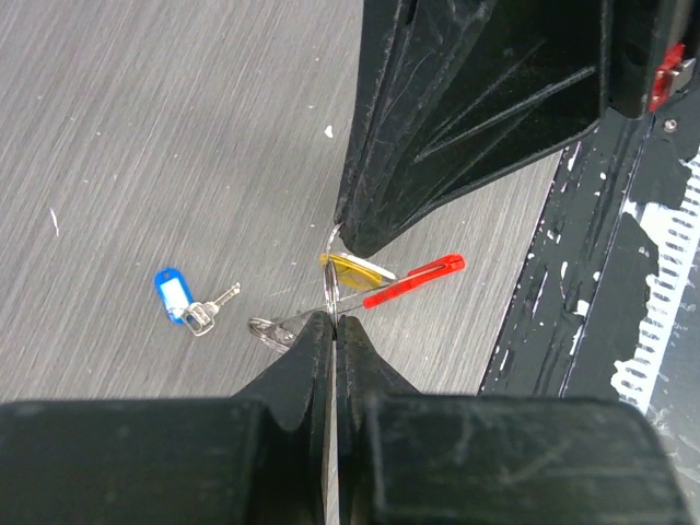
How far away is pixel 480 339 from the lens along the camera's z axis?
380 millimetres

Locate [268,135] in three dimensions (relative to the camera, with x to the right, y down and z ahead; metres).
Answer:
(-0.070, -0.109, 0.402)

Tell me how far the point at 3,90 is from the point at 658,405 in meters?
0.607

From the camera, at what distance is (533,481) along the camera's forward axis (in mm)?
31

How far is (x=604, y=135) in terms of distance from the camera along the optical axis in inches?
16.08

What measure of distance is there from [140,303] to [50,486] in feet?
1.245

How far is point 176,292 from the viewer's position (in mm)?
375

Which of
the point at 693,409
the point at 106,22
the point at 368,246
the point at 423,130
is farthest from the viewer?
the point at 106,22

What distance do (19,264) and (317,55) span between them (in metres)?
0.307

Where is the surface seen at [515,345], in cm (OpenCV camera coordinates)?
(13.2, 6.6, 38.0)

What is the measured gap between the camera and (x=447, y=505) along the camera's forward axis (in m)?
0.030

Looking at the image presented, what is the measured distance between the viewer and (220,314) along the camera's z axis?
37.8 centimetres

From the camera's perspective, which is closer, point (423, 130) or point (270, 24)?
point (423, 130)

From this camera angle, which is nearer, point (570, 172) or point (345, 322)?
point (345, 322)

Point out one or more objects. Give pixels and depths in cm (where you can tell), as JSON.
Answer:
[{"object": "red oval tag", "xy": [418, 279]}, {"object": "blue-headed key", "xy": [173, 295], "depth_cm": 37.4}, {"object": "keyring", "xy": [328, 287]}, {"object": "yellow-headed key", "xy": [353, 271]}]

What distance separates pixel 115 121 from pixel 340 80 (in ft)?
0.648

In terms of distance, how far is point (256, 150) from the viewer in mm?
400

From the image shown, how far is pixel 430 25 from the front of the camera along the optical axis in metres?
0.101
